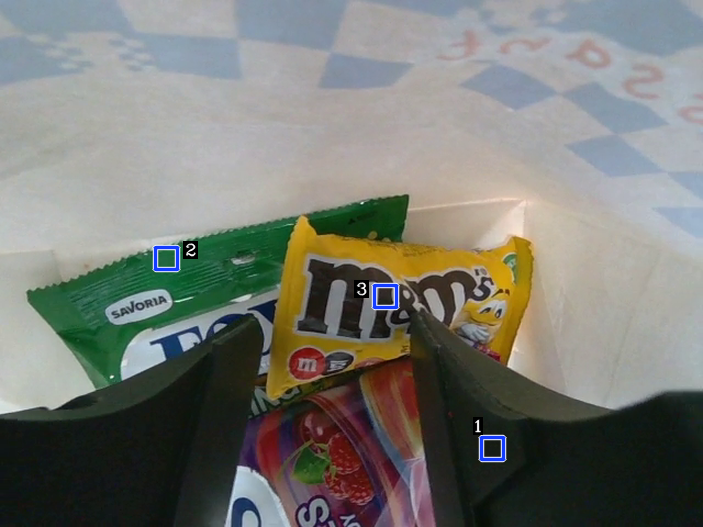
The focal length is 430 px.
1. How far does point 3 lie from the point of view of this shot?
~0.150 m
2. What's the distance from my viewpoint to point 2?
~0.153 m
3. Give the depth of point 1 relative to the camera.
~0.064 m
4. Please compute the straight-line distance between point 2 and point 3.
~0.079 m
